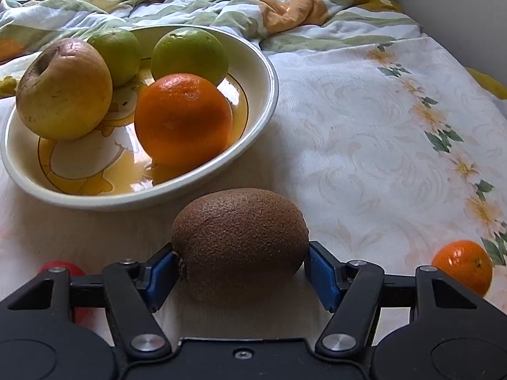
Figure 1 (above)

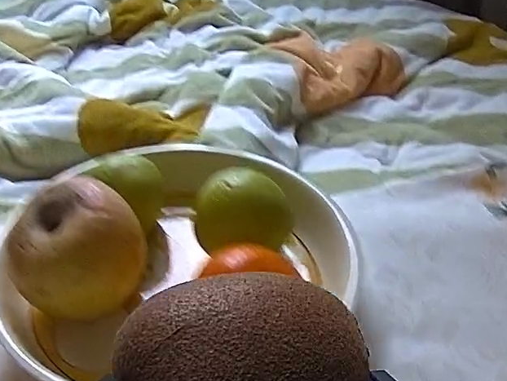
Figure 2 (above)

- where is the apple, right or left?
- Left
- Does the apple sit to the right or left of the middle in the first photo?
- Left
